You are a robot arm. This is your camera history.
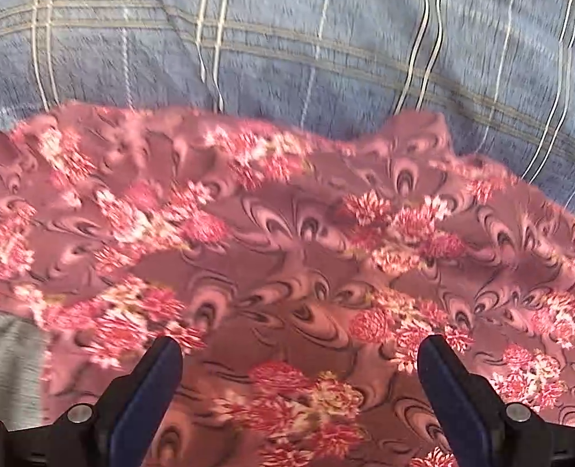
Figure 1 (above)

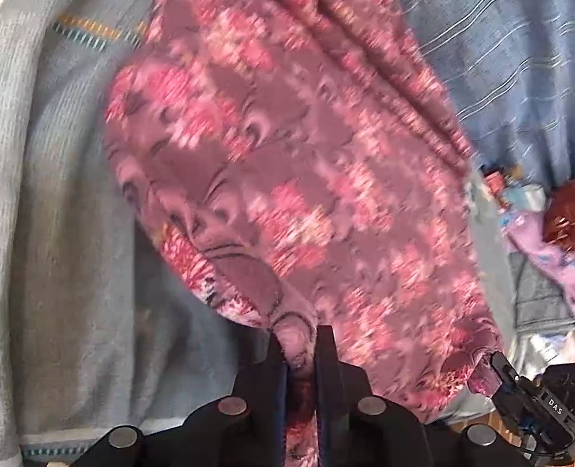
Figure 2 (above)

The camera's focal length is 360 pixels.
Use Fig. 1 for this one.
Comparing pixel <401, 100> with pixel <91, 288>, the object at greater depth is pixel <401, 100>.
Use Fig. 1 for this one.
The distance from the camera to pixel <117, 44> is 22.9 centimetres.
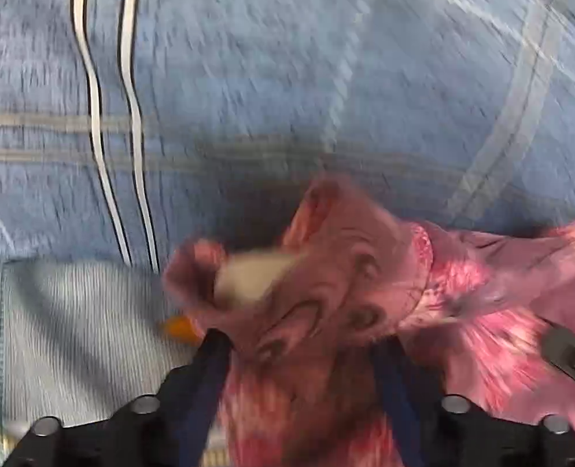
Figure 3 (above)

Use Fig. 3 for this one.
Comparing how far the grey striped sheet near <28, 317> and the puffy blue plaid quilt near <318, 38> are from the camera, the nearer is the puffy blue plaid quilt.
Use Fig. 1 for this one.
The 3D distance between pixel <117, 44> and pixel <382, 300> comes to 27.1 centimetres.
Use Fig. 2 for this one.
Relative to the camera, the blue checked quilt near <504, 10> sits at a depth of 37.3 centimetres.
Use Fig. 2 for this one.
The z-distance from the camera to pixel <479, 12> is 38.2 centimetres.
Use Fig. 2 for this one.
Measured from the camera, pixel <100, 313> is 13.5 centimetres away.
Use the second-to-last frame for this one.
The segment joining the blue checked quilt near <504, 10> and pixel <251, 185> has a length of 48.4 centimetres.
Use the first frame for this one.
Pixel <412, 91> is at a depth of 25.9 centimetres.
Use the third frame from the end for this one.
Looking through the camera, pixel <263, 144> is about 23.8 centimetres away.
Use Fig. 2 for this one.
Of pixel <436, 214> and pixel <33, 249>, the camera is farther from pixel <436, 214>.
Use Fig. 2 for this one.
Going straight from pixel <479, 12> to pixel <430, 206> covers 31.7 centimetres.
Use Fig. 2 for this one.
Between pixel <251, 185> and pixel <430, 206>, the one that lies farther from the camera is pixel <430, 206>.
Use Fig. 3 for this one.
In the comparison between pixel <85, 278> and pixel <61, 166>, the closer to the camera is pixel <61, 166>.
